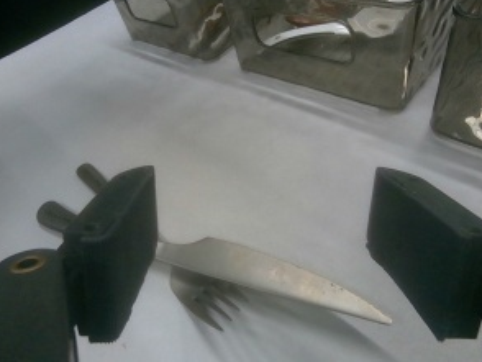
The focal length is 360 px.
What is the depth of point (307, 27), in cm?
24.1
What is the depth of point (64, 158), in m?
0.30
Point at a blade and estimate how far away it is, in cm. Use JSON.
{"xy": [227, 261], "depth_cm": 18.0}
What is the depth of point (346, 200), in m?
0.21
